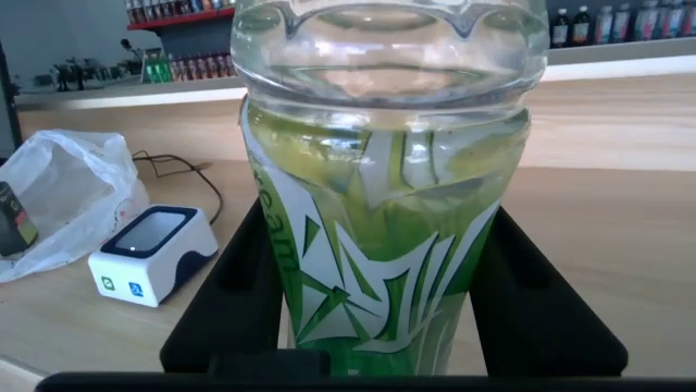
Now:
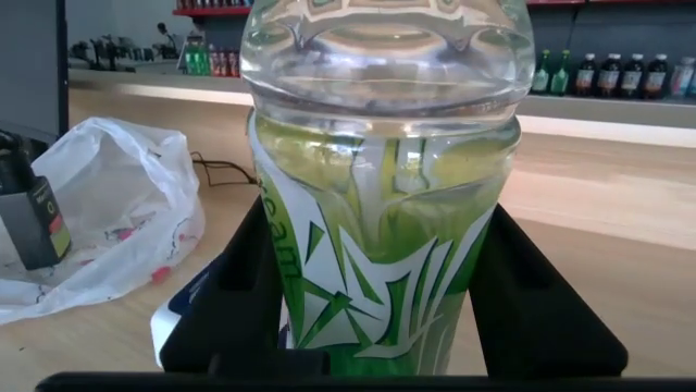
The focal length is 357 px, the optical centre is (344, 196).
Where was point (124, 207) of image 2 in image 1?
[81, 203]
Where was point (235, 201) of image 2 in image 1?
[179, 186]
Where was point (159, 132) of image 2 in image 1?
[98, 135]
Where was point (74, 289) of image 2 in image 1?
[37, 258]
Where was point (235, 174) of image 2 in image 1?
[178, 165]
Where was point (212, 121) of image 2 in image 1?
[154, 122]
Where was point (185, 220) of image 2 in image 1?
[124, 200]
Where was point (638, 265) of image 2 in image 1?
hidden
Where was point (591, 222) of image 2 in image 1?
hidden
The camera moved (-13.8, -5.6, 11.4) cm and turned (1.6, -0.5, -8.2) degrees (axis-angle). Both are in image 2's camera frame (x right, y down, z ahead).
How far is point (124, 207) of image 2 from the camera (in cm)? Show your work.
Same point in image 1: (81, 203)
Lens distortion: small
With the camera's turn undone = (81, 203) rotated by (-1.6, 0.5, 8.2) degrees = (87, 176)
Parallax in x = 87 - 124 = -37 px
Pixels from centre = 87 - 344 = -257 px
Depth = (focal length * move right - pixels from centre * move ahead) / parallax = (357 * (-13.8) - (-257) * 11.4) / (-37) = (-4926.6 - (-2929.8)) / (-37) = -1996.8 / (-37) = 54.0 cm
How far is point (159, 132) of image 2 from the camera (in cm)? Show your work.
Same point in image 1: (98, 135)
Lens distortion: small
With the camera's turn undone = (98, 135) rotated by (-1.6, 0.5, 8.2) degrees = (114, 112)
Parallax in x = 114 - 159 = -45 px
Pixels from centre = 114 - 344 = -230 px
Depth = (focal length * move right - pixels from centre * move ahead) / parallax = (357 * (-13.8) - (-230) * 11.4) / (-45) = (-4926.6 - (-2622)) / (-45) = -2304.6 / (-45) = 51.2 cm
